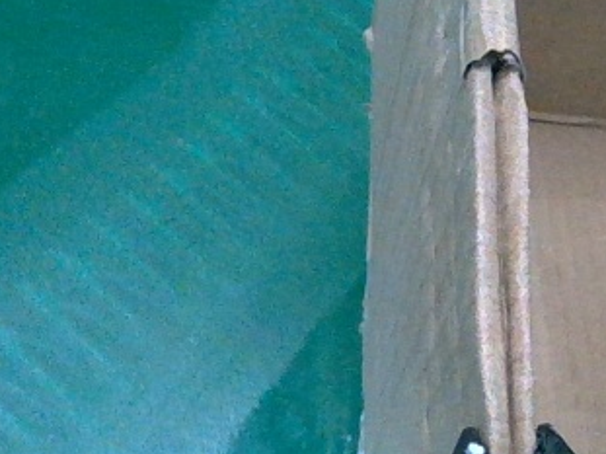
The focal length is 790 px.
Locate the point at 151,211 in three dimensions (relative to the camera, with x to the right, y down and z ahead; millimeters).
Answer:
(-63, -6, 353)

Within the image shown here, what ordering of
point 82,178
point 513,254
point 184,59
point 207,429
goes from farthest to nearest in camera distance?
point 184,59 > point 82,178 > point 207,429 > point 513,254

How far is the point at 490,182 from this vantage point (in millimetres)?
110

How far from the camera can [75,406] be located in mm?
305

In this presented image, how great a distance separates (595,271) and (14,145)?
0.827 ft

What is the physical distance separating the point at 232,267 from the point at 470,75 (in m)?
0.231

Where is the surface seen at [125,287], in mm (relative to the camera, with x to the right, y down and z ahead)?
(-70, 25, 332)

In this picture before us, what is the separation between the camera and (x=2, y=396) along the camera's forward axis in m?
0.301

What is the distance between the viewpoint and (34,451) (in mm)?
293

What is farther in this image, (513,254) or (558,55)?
(558,55)

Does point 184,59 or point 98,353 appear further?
point 184,59

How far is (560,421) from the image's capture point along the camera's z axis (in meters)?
0.279

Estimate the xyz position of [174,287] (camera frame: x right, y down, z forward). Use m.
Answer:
(-0.052, 0.026, 0.338)

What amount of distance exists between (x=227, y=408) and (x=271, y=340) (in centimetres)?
3.3

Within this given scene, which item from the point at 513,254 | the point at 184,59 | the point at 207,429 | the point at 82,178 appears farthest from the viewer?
the point at 184,59

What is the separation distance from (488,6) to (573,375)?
0.201 m

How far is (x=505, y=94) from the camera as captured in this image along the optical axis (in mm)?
118

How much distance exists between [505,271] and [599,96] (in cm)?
27.4

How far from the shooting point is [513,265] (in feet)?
0.334

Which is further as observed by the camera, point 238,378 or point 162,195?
point 162,195

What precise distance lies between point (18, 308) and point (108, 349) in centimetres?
3.7

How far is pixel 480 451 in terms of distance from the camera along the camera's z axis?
8.5 cm

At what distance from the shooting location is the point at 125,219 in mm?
346
